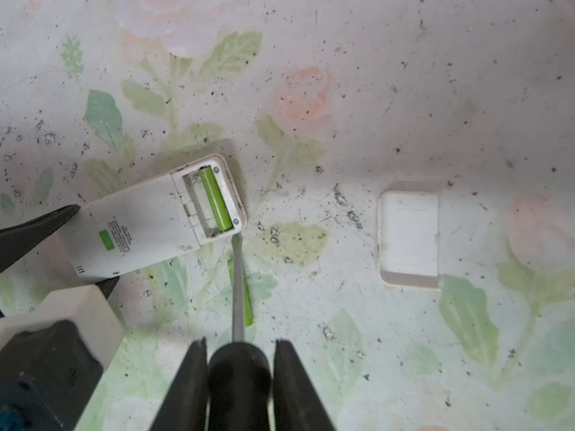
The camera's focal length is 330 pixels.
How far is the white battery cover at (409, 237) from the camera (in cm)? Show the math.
True size ≈ 3.7 cm
Edges: (377, 238), (438, 237)
Size in the image = √((438 − 377)² + (238 − 237)²) = 61 px
Distance from the camera = focal length × true size / size in the image = 330 × 3.7 / 61 = 20.0 cm
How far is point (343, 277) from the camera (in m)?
0.218
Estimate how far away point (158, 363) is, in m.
0.248
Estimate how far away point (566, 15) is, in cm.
19.4
